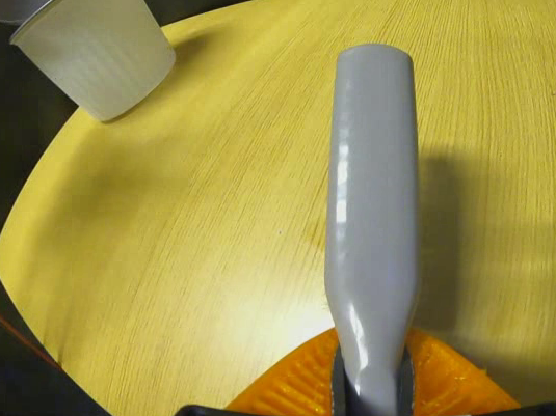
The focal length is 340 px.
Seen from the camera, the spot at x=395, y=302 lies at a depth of 9 centimetres.
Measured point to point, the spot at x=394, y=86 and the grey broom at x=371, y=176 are 4 centimetres apart.
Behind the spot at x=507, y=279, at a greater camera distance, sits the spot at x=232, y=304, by 5 centimetres.
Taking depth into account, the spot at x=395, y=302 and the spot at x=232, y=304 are 11 centimetres apart.
